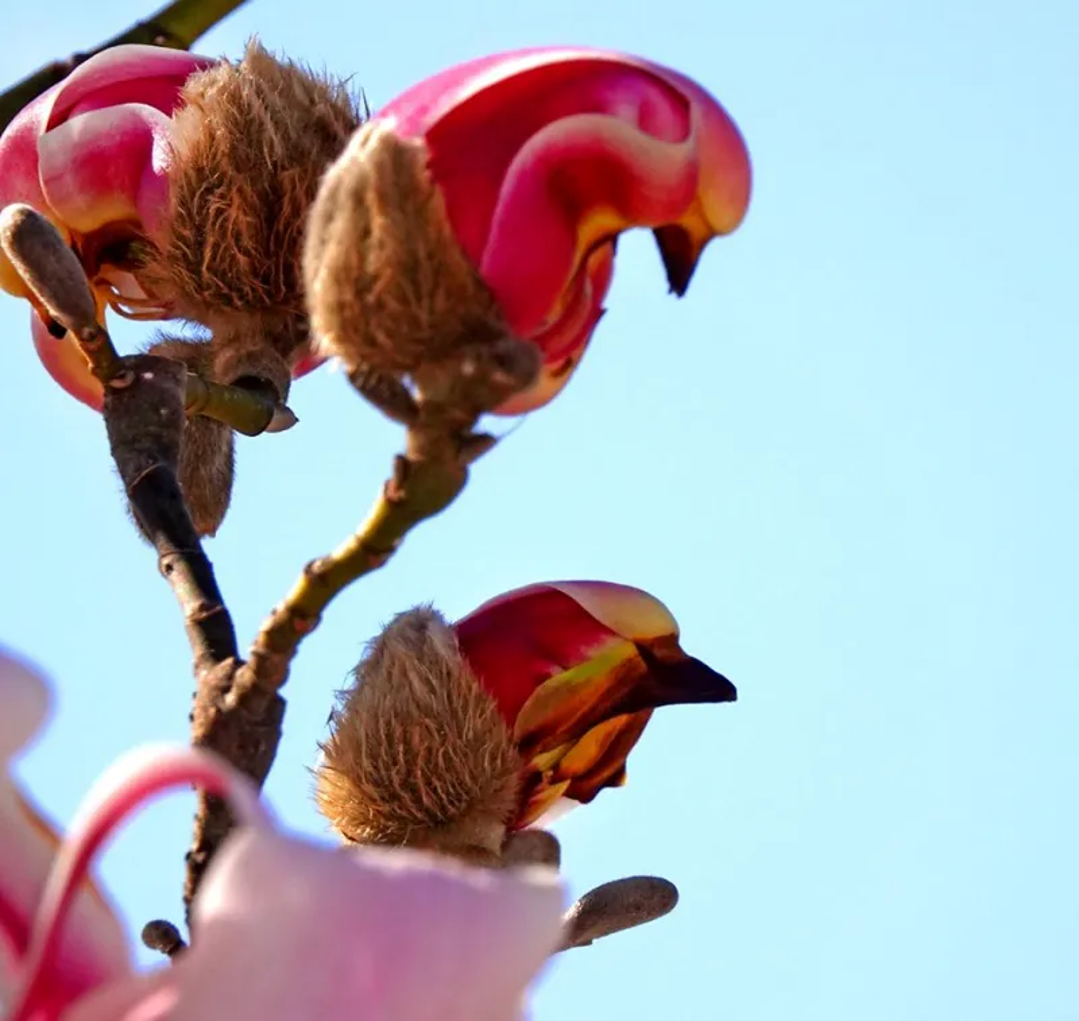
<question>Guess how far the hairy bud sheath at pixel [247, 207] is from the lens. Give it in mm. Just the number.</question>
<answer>333</answer>
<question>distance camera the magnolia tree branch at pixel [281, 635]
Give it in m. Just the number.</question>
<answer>0.274</answer>
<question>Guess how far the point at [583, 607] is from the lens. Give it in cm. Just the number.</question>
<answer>31.0</answer>
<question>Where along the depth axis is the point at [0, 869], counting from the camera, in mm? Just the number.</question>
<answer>238</answer>
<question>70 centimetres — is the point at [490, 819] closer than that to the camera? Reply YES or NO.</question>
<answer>YES.</answer>
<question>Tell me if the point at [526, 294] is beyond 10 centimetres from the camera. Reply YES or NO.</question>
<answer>YES.</answer>
